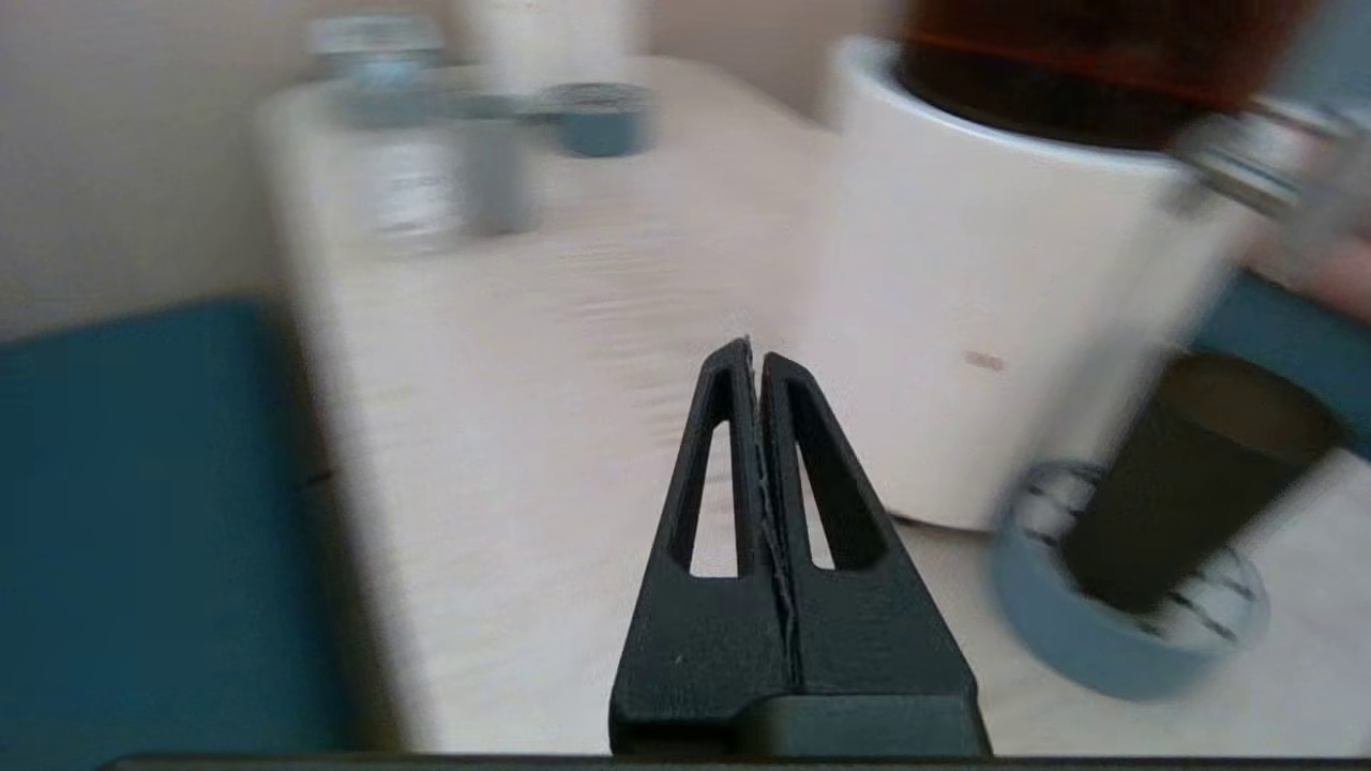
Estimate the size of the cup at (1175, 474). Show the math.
Physical span ≈ 13.5 cm
Edge pixels: (1069, 571), (1283, 377)
Apparent span = √((1283 − 1069)² + (571 − 377)²) = 289 px
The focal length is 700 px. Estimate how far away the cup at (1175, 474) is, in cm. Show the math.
Depth = focal length × physical span / apparent span = 700 × 13.5 / 289 = 32.7 cm
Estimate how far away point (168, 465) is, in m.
0.858
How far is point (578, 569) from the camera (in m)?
0.411
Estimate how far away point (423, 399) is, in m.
0.515
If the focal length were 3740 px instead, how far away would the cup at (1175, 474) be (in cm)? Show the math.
Depth = focal length × physical span / apparent span = 3740 × 13.5 / 289 = 174.7 cm
